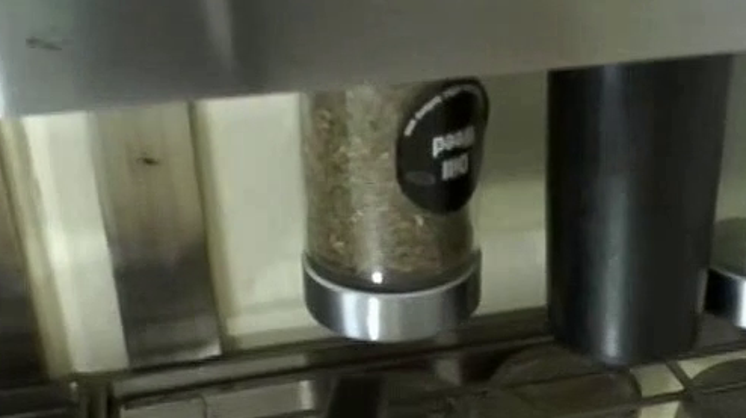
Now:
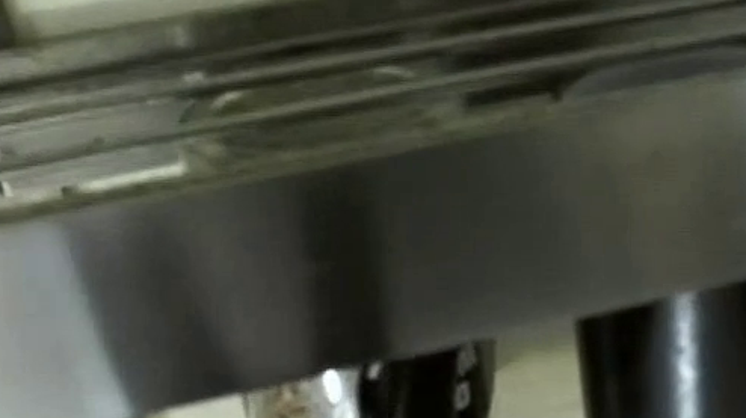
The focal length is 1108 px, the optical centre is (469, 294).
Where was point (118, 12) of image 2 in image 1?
out of view
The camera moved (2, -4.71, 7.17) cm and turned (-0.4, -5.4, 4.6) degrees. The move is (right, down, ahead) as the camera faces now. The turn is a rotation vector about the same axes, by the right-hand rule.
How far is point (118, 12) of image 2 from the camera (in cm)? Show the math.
Match in image 1: out of view, so can't triangulate
Depth ≈ 18.0 cm
